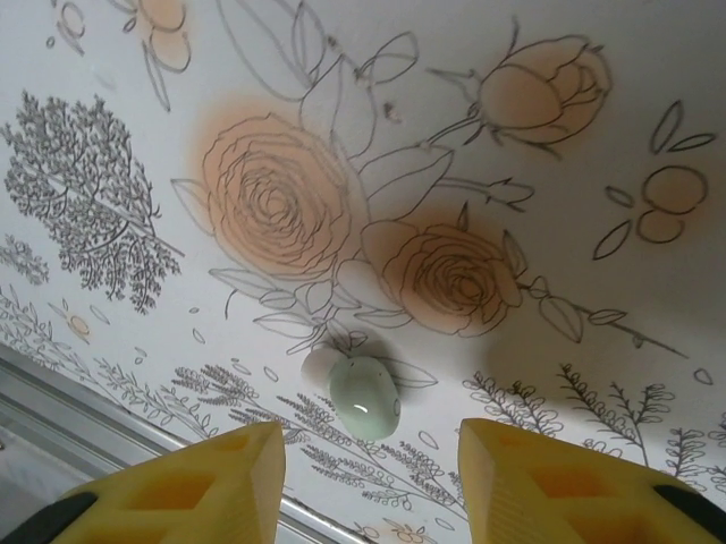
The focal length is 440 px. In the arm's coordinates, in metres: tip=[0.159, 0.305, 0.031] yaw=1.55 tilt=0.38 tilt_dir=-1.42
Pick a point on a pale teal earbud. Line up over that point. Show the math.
Pale teal earbud: at (364, 396)
Spot straight below the gripper: (378, 426)
Offset right in the picture ≈ -0.003 m
Offset up in the picture ≈ 0.007 m
Picture right, in the arm's axes = (cos(yaw), sin(yaw)) = (cos(1.55), sin(1.55)) = (0.021, 1.000)
Picture up, in the arm's axes = (-sin(yaw), cos(yaw)) = (-1.000, 0.021)
Move = offset right × picture right + offset up × picture up = -0.003 × (0.021, 1.000) + 0.007 × (-1.000, 0.021) = (-0.007, -0.003) m
Target = tip + move = (0.159, 0.305) + (-0.007, -0.003) = (0.152, 0.302) m
Distance to move = √((-0.007)² + (-0.003)²) = 0.008 m
Lined up before the move (within 0.02 m)? 0.008 < 0.02, so yes
